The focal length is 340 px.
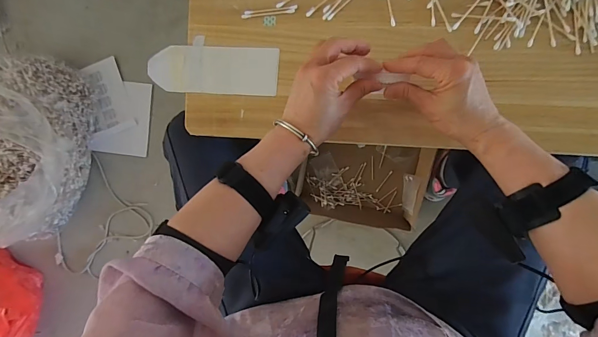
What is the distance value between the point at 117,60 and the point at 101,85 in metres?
0.092

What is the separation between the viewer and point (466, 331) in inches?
16.16

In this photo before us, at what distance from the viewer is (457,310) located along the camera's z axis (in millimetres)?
418

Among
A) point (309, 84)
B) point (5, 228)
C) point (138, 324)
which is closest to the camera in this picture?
point (138, 324)

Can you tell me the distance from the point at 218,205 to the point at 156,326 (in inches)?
4.70

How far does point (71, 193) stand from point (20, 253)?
0.329 m

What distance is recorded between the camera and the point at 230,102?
1.568ft

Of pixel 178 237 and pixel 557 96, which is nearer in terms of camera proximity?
pixel 178 237

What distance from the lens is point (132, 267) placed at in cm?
28.4

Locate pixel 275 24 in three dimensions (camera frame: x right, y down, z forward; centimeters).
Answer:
(-3.3, -19.6, 46.5)

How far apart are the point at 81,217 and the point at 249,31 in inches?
36.83

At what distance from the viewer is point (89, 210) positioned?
3.501 ft

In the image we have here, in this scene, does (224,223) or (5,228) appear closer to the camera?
(224,223)

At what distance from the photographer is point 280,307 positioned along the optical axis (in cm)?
45.2

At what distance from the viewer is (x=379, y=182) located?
933mm

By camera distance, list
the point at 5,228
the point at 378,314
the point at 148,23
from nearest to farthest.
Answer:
the point at 378,314 → the point at 5,228 → the point at 148,23

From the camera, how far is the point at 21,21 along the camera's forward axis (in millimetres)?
1065

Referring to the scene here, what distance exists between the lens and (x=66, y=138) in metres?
0.930

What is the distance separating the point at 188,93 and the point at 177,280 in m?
0.285

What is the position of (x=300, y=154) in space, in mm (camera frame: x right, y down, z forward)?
(1, -15, 362)

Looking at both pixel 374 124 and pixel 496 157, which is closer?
pixel 496 157

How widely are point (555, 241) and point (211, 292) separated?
0.311m

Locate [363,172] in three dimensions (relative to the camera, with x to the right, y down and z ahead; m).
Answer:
(0.176, 0.011, 0.935)
